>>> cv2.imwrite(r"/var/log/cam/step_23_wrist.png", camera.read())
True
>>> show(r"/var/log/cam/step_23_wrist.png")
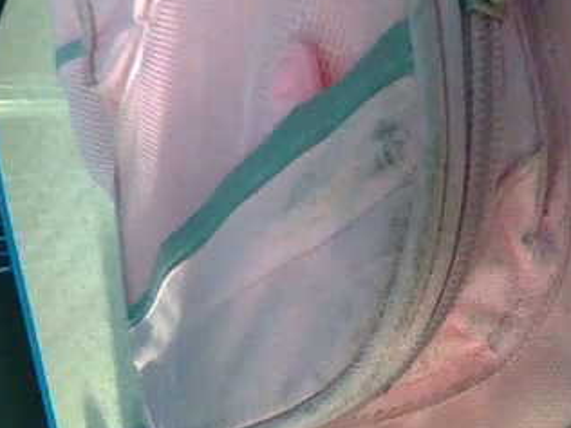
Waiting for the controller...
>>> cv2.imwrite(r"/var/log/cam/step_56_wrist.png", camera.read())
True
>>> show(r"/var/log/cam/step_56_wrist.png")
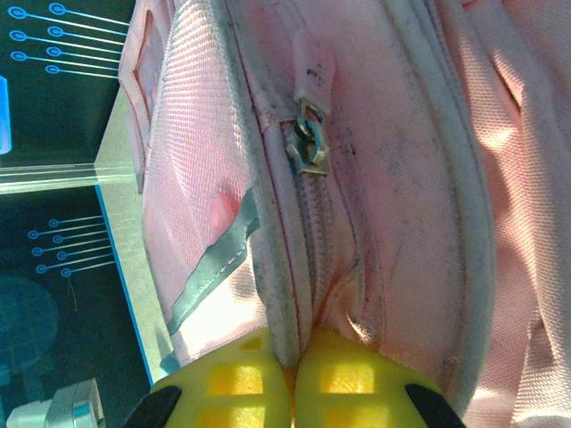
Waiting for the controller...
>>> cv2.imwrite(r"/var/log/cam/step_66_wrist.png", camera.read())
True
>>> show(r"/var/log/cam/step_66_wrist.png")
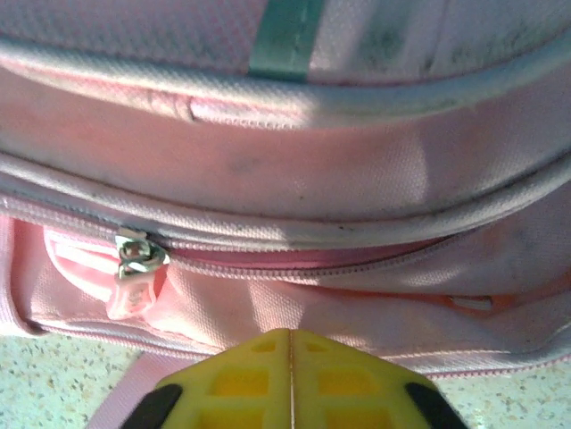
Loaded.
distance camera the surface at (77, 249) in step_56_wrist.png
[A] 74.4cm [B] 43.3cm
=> [A] 74.4cm
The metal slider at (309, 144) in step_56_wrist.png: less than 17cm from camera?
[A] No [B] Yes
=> [B] Yes
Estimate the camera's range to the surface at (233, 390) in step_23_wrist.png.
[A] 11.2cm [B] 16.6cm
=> [B] 16.6cm
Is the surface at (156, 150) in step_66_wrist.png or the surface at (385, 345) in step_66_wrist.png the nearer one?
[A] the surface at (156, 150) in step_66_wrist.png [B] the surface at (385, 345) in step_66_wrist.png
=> [A] the surface at (156, 150) in step_66_wrist.png
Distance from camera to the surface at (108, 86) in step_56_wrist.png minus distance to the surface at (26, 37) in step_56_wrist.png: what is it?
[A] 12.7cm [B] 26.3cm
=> [A] 12.7cm
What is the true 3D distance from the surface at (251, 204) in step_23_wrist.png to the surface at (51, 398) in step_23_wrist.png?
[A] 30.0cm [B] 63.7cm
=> [B] 63.7cm
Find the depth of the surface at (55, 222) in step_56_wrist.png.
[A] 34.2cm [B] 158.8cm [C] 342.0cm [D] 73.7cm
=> [D] 73.7cm
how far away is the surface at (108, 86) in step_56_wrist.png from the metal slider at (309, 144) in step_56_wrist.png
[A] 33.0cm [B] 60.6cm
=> [B] 60.6cm
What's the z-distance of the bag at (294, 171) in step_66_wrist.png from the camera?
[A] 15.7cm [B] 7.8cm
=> [B] 7.8cm
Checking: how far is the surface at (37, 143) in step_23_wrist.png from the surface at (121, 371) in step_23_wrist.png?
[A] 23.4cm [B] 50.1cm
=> [A] 23.4cm
